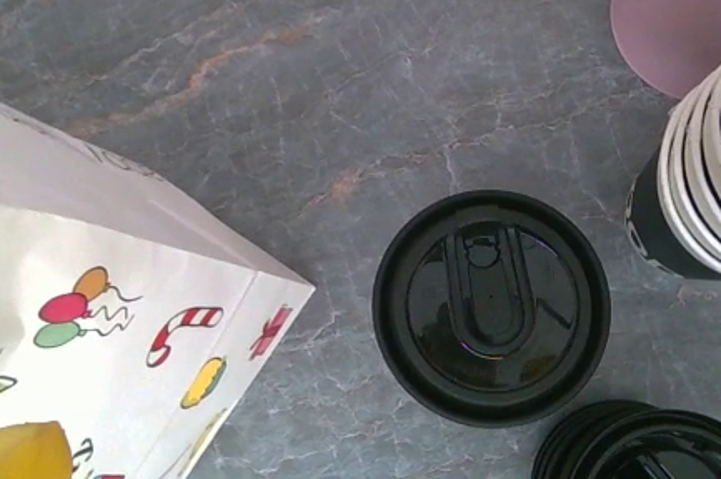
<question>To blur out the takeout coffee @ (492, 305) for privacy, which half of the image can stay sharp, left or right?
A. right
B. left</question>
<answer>B.</answer>
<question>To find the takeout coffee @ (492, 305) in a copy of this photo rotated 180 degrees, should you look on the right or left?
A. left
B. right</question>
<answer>A.</answer>
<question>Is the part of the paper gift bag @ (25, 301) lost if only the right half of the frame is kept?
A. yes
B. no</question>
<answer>A.</answer>
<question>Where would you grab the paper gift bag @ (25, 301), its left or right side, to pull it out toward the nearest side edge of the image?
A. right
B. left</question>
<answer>B.</answer>
